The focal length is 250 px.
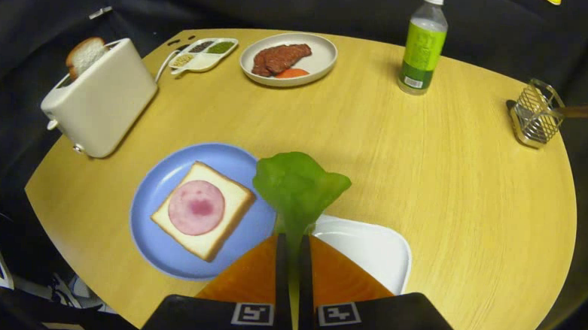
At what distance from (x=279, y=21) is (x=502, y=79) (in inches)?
25.40

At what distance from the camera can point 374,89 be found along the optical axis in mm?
415

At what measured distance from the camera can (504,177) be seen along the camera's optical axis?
286 millimetres

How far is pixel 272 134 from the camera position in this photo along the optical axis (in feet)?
1.257

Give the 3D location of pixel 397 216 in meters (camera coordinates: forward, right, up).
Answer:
(0.286, 0.129, -0.077)

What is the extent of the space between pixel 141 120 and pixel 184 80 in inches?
5.81

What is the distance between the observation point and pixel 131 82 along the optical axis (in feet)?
1.264

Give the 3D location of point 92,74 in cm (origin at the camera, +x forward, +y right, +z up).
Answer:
(28.5, -34.6, 16.3)

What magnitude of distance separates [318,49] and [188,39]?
1.505ft

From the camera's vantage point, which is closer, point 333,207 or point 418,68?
point 333,207

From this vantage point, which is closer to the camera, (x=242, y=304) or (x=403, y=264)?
(x=242, y=304)

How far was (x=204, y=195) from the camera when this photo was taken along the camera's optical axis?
0.954ft

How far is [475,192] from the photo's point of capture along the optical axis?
0.284 metres

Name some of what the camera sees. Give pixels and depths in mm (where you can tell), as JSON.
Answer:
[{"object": "white toaster", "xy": [102, 100], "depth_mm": 328}, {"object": "small divided dish", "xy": [202, 54], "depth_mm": 526}, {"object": "wire basket", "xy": [537, 113]}, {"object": "leafy greens", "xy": [298, 184]}, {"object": "green bottle", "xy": [424, 43], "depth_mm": 300}, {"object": "blue plate", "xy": [163, 193], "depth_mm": 320}]

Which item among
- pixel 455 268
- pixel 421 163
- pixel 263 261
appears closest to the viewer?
pixel 263 261

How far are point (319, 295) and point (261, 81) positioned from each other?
421mm

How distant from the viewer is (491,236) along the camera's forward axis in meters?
0.244

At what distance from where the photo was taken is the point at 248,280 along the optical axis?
0.097 metres
